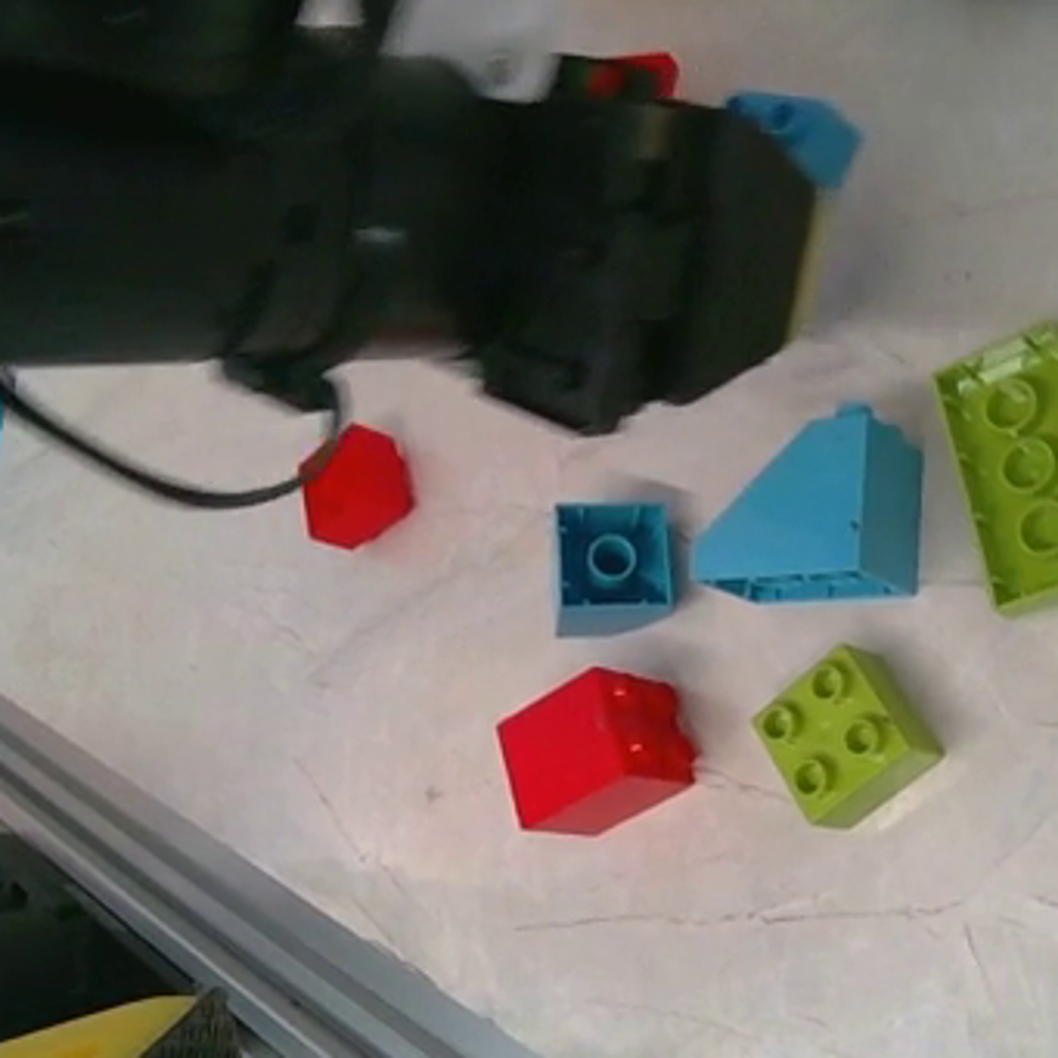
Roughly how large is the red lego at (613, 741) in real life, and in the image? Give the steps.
Physical size ≈ 5.0 cm
Opposite edges: (512, 793), (679, 709)
Size in pixels = √((679 − 512)² + (793 − 709)²) = 187 px
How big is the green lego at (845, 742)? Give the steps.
Physical size ≈ 3.4 cm
Opposite edges: (801, 681), (886, 799)
Size in pixels = √((886 − 801)² + (799 − 681)²) = 145 px
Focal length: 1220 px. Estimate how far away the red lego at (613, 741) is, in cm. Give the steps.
Distance = focal length × physical size ÷ size in pixels = 1220 × 5.0 ÷ 187 = 32.6 cm
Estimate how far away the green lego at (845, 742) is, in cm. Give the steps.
Distance = focal length × physical size ÷ size in pixels = 1220 × 3.4 ÷ 145 = 28.6 cm
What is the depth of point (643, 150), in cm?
21.8
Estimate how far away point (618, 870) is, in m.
0.343
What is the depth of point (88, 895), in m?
0.508
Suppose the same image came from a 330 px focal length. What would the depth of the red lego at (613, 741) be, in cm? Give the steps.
Distance = focal length × physical size ÷ size in pixels = 330 × 5.0 ÷ 187 = 8.8 cm
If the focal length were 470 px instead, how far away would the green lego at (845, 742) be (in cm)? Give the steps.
Distance = focal length × physical size ÷ size in pixels = 470 × 3.4 ÷ 145 = 11.0 cm
